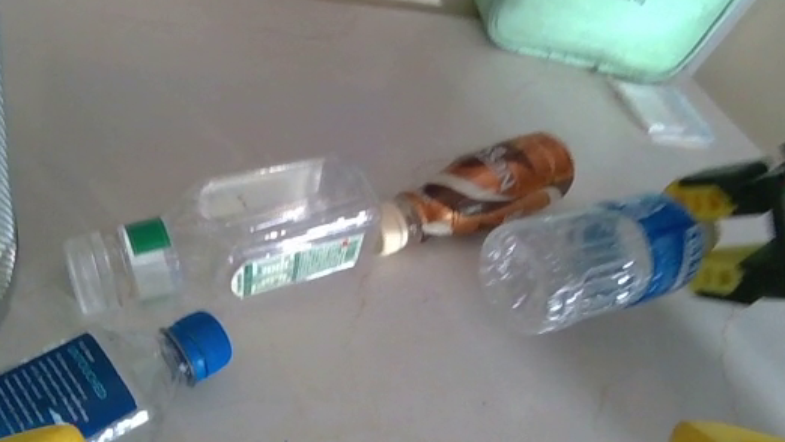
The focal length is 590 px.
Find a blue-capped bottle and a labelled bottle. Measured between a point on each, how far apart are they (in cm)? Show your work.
Blue-capped bottle: pixel (557, 269), depth ≈ 31.5 cm
Labelled bottle: pixel (510, 179), depth ≈ 39.7 cm
Difference in the image plane ≈ 5.6 cm
Depth difference = 39.7 - 31.5 = 8.2 cm
Straight-line distance = sqrt(difference in the image plane^2 + depth difference^2) = sqrt(5.6^2 + 8.2^2) = 9.9 cm
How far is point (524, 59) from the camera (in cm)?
63.9
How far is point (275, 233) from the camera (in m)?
0.312
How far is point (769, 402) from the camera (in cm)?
41.3
